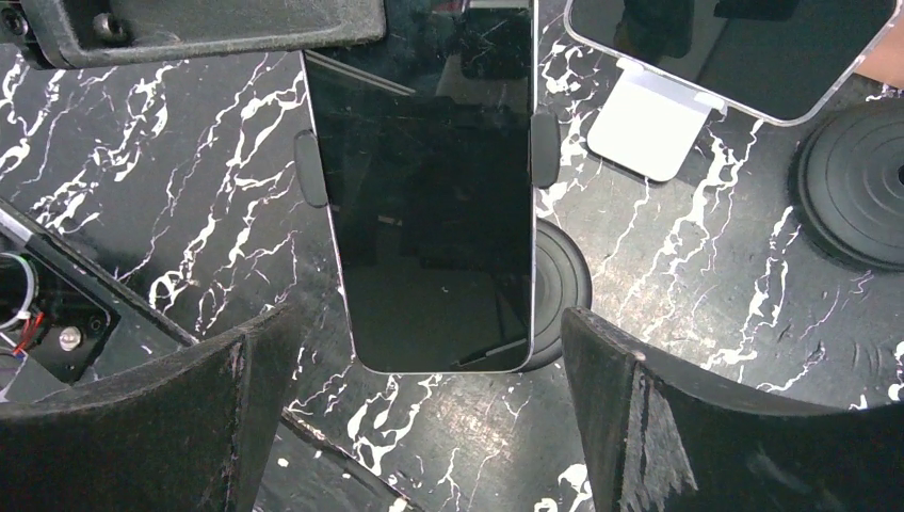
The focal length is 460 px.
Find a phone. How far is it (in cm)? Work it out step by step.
Location: (422, 95)
Edges: (325, 187), (533, 185)
Apparent size = √((533 - 325)² + (187 - 185)²) = 208 px
Physical size ≈ 6.8 cm
Distance from the camera = focal length × physical size / apparent size = 460 × 6.8 / 208 = 15.0 cm
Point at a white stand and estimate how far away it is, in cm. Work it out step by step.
Location: (654, 112)
Edges: (604, 104), (693, 142)
Apparent size = √((693 - 604)² + (142 - 104)²) = 97 px
Physical size ≈ 6.7 cm
Distance from the camera = focal length × physical size / apparent size = 460 × 6.7 / 97 = 31.8 cm
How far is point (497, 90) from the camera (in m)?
0.14
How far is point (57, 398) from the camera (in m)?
0.07
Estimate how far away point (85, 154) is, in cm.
41.6
